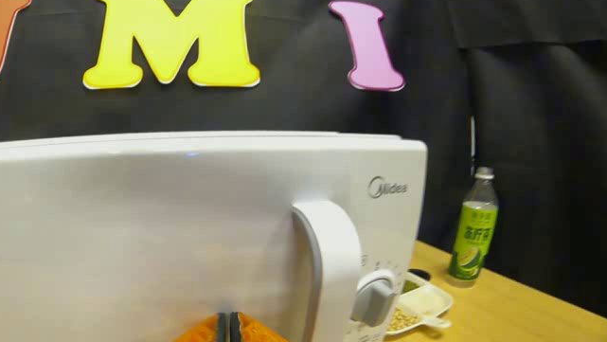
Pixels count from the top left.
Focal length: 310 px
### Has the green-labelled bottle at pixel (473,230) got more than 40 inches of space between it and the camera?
no

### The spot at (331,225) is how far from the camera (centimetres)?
approximately 13.5 centimetres

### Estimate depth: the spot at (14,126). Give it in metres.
approximately 0.345 metres

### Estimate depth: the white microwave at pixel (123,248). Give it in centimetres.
approximately 10.7 centimetres

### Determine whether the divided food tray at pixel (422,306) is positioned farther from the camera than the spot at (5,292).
yes

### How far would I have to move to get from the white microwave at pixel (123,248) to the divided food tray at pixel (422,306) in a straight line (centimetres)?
approximately 37.5 centimetres

